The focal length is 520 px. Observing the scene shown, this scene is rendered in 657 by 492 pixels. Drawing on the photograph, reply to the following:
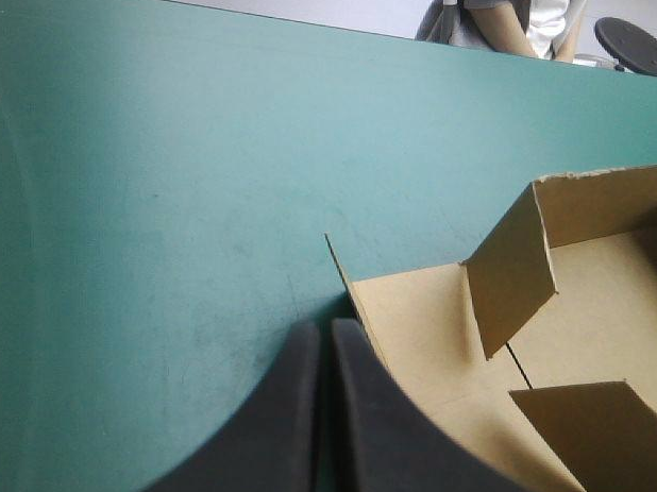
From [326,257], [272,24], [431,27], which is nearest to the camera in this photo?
[326,257]

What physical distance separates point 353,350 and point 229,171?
33.7 centimetres

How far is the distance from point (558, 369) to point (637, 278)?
139mm

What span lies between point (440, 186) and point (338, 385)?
0.413 meters

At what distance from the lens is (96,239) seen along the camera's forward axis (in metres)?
0.350

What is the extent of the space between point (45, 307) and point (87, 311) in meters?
0.023

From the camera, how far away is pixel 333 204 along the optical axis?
0.432 m

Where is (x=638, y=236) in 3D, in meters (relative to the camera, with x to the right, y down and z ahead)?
(0.283, -0.009, 0.489)

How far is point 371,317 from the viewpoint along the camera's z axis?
0.368 m

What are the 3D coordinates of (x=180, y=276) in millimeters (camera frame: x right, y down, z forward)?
(-100, 21, 355)

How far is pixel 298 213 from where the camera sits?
416mm

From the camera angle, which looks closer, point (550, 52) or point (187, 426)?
point (187, 426)

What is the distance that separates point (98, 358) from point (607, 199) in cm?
36.4

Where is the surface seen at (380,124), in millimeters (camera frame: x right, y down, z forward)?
(50, -118, 508)

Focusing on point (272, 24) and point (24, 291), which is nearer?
point (24, 291)

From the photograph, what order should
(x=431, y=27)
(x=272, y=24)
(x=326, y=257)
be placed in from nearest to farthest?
1. (x=326, y=257)
2. (x=272, y=24)
3. (x=431, y=27)

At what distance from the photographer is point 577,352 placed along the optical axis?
0.397 metres

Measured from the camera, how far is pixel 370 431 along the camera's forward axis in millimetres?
75

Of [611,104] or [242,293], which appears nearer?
[242,293]

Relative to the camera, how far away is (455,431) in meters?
0.338

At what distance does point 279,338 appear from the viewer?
0.353 meters

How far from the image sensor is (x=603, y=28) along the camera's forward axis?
5.318 feet

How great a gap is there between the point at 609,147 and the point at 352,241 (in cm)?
38.3
